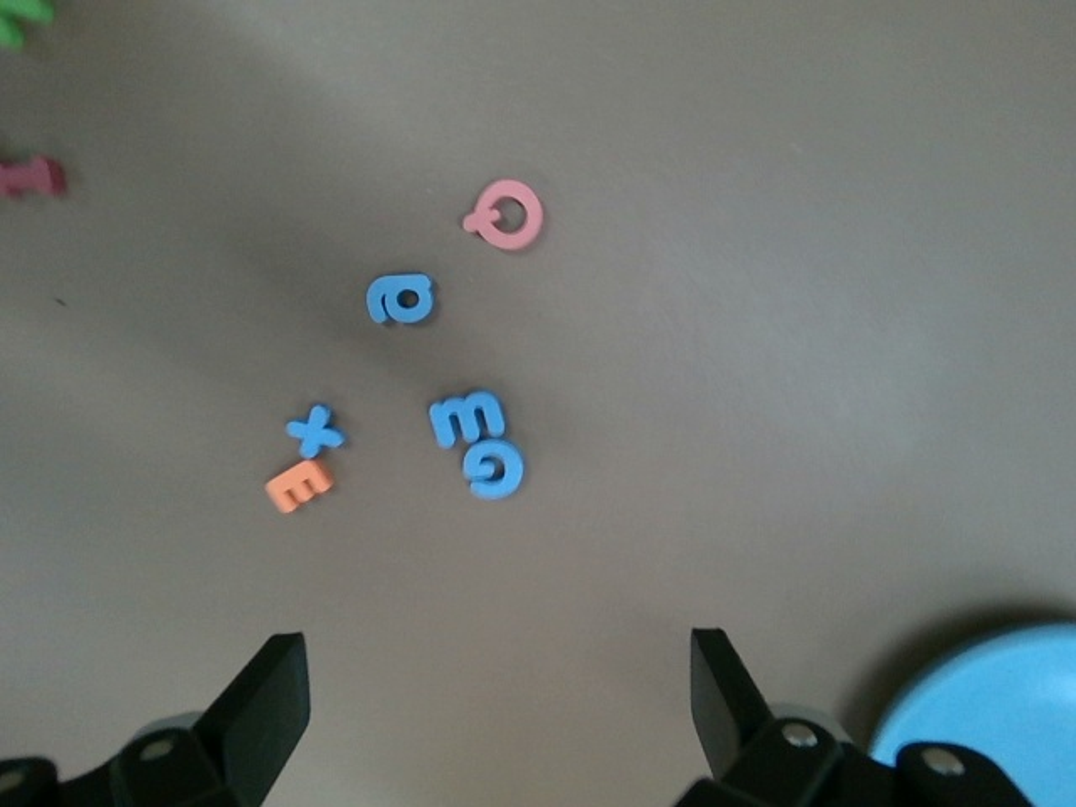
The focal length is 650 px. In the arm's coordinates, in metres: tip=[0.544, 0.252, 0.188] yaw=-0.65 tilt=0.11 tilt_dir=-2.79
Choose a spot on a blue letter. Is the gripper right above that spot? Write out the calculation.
Blue letter: pixel (491, 461)
Spot straight below the gripper: (538, 445)
Offset right in the picture ≈ -0.025 m
Offset up in the picture ≈ -0.008 m
Picture right, in the arm's axes = (cos(yaw), sin(yaw)) = (cos(-0.65), sin(-0.65)) = (0.796, -0.605)
Picture up, in the arm's axes = (-sin(yaw), cos(yaw)) = (0.605, 0.796)
Move = offset right · picture right + offset up · picture up = -0.025 · (0.796, -0.605) + (-0.008) · (0.605, 0.796) = (-0.025, 0.009) m
New position = tip + move = (0.544, 0.252) + (-0.025, 0.009) = (0.519, 0.261) m
Length of the move = √((-0.025)² + 0.009²) = 0.027 m
Lined up (within 0.02 m)? 0.027 ≥ 0.02, so no
